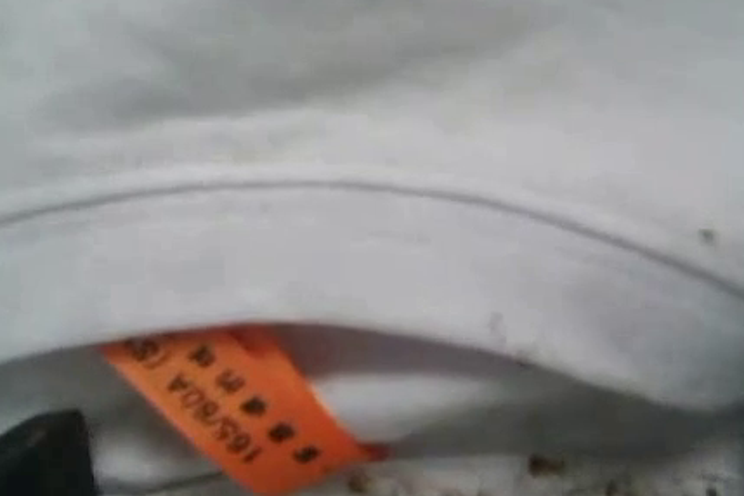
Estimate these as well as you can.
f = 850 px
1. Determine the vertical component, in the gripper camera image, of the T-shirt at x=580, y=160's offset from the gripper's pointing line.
Up: 0.043 m
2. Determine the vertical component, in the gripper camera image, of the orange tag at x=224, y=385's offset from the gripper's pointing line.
Up: 0.015 m
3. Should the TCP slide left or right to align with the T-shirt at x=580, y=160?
Right
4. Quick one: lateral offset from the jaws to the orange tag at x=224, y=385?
Left: 0.027 m
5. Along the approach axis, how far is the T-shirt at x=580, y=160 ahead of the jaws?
About 0.007 m
